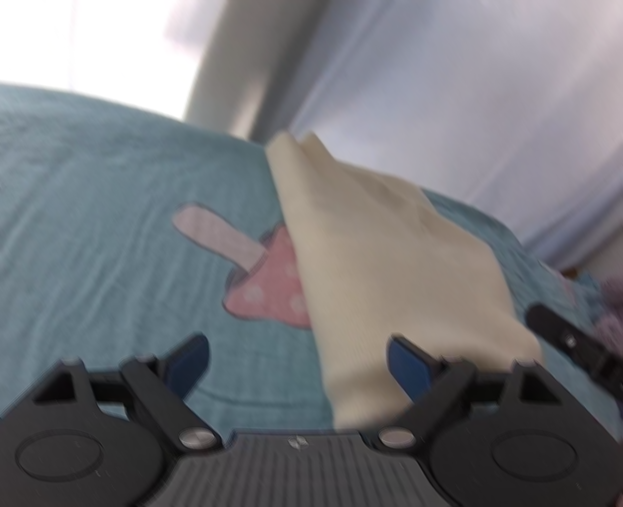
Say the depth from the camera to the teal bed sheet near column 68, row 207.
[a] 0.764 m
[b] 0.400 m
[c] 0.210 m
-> c
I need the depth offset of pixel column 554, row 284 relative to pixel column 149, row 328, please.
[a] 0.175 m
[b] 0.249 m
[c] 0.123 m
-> b
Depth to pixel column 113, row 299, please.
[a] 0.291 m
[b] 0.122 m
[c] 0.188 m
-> c
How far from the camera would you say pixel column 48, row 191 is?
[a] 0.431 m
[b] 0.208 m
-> b
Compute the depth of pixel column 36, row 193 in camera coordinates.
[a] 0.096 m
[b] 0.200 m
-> b
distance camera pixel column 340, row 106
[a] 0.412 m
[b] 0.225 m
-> a
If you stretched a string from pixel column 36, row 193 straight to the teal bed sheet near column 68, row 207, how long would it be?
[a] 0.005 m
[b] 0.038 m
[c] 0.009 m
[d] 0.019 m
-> b
